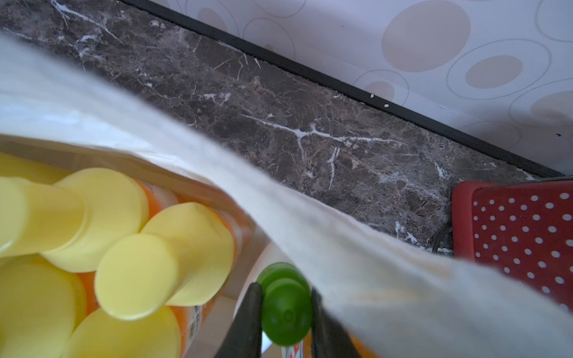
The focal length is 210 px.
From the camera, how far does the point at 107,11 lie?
0.35 metres

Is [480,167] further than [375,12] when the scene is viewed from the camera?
Yes

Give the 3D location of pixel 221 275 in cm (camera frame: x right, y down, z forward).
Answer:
(-3.6, 4.9, 11.4)

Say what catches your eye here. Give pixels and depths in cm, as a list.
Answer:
- green cap (285, 315): 8.5 cm

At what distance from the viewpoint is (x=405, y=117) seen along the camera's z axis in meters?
0.39

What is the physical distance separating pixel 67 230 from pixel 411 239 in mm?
393

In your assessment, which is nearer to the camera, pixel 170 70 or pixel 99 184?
pixel 99 184

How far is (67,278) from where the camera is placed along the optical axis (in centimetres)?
11.0

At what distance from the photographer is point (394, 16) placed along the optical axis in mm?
269

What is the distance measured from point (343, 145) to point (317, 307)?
304 mm

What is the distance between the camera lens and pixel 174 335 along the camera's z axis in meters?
0.11

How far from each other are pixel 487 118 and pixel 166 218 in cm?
50.2

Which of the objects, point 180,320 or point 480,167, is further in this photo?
point 480,167

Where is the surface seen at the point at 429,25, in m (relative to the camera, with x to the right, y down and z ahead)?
(0.186, -0.186, 0.265)

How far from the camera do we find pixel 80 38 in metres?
0.33

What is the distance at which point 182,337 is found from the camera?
4.65 inches

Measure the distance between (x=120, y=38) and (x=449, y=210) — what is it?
619 millimetres

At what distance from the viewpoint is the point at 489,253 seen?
0.28 metres
